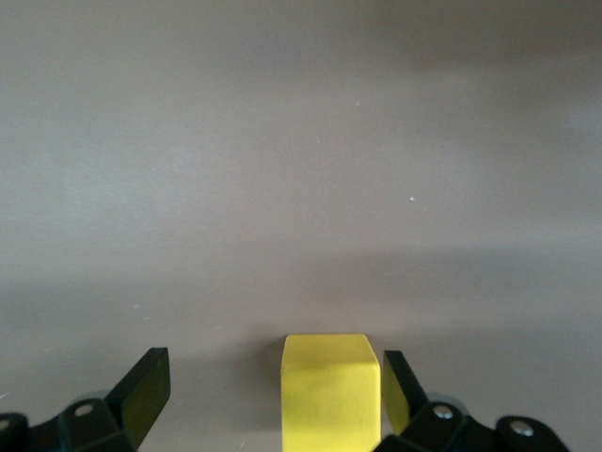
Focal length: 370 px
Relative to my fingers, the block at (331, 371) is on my right.
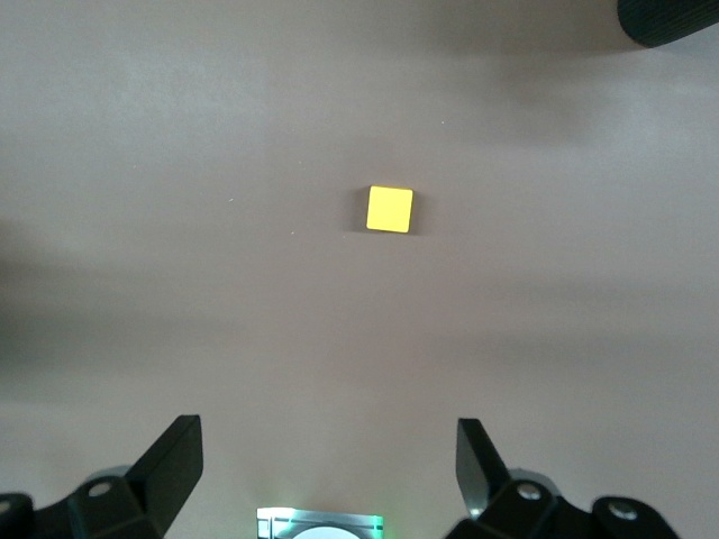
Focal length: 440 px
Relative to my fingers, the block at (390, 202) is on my right.
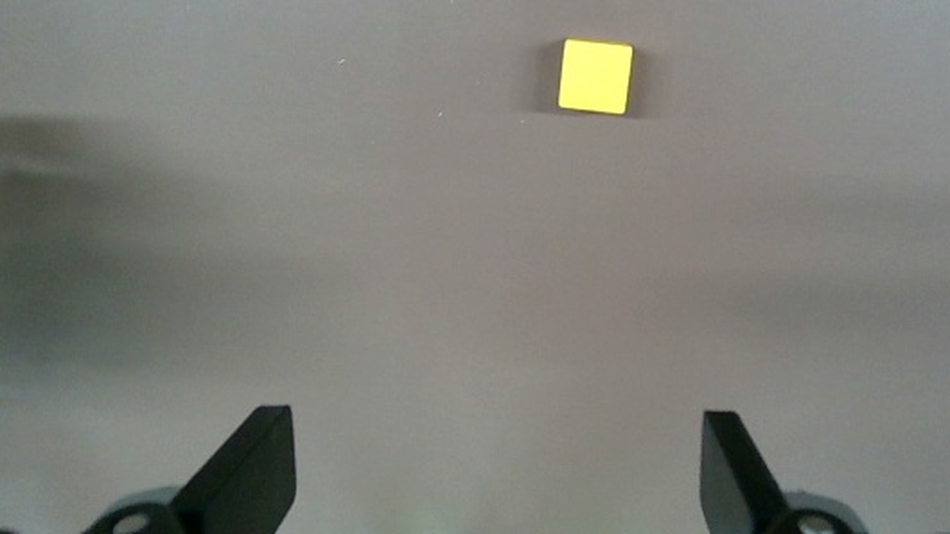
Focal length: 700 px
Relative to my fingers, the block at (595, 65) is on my right.
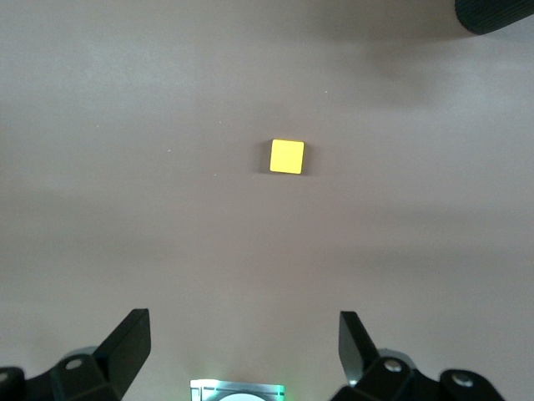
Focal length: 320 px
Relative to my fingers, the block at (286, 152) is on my right.
